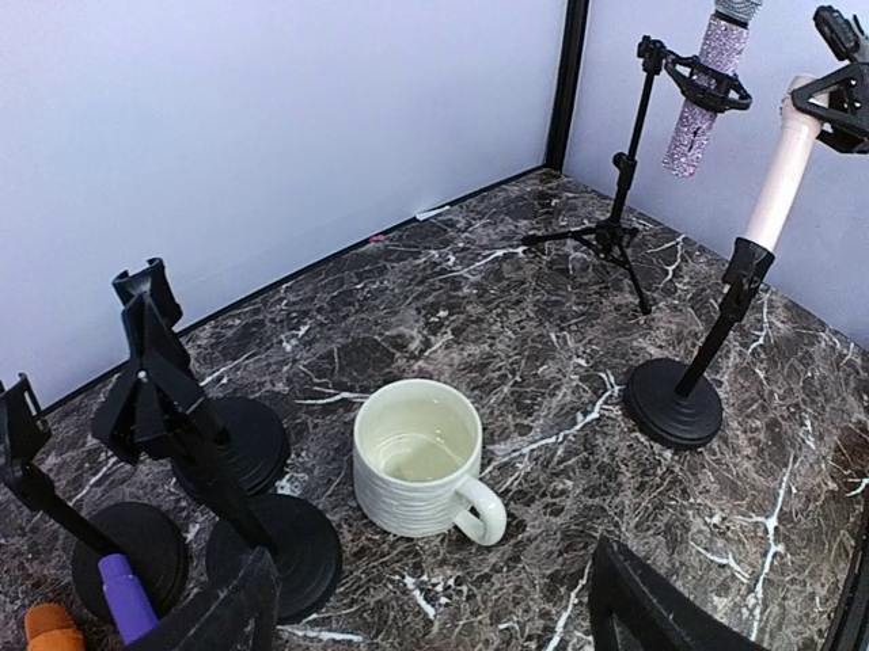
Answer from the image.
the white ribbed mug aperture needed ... 8.4 cm.
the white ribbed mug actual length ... 11.9 cm.
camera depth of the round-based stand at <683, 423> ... 39.8 cm.
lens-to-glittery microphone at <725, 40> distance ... 31.1 cm.
